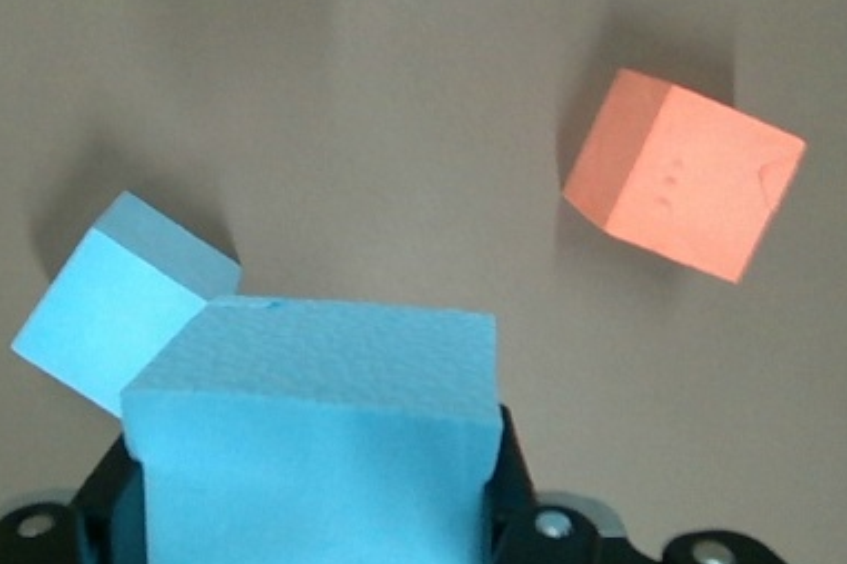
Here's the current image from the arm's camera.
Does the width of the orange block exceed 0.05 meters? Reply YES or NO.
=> YES
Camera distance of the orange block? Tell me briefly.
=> Estimated at 0.329 meters.
